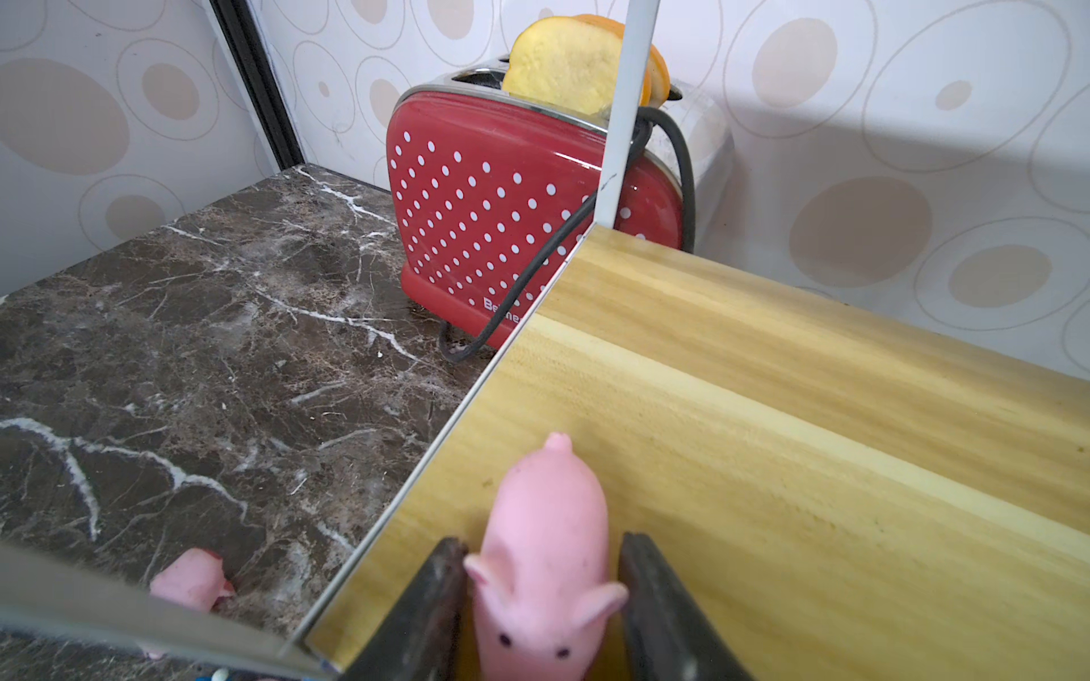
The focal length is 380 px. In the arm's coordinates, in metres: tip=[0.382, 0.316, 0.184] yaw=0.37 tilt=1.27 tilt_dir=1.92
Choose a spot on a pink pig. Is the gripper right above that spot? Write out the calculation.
Pink pig: pixel (546, 597)
Where the gripper would land: (545, 554)
Gap right in the picture ≈ -0.001 m
Gap up in the picture ≈ -0.013 m
Picture right, in the arm's axes = (cos(yaw), sin(yaw)) = (cos(0.37), sin(0.37)) = (0.932, 0.362)
Picture up, in the arm's axes = (-sin(yaw), cos(yaw)) = (-0.362, 0.932)
Move = gap right × picture right + gap up × picture up = -0.001 × (0.932, 0.362) + (-0.013) × (-0.362, 0.932) = (0.004, -0.012) m
Target = tip + move = (0.382, 0.316) + (0.004, -0.012) = (0.386, 0.304) m
Distance to move = √(0.004² + (-0.012)²) = 0.013 m
Lined up (within 0.02 m)? 0.013 < 0.02, so yes
